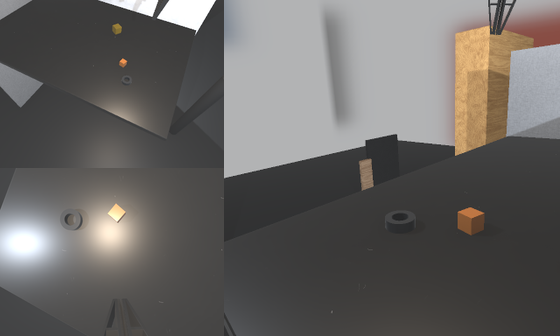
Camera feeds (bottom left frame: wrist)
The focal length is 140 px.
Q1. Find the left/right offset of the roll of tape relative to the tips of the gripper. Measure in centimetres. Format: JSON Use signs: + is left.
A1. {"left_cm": 11.9}

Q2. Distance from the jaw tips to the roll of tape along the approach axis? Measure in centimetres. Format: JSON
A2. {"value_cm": 31.8}

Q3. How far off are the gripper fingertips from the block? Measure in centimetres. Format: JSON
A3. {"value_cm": 28.6}

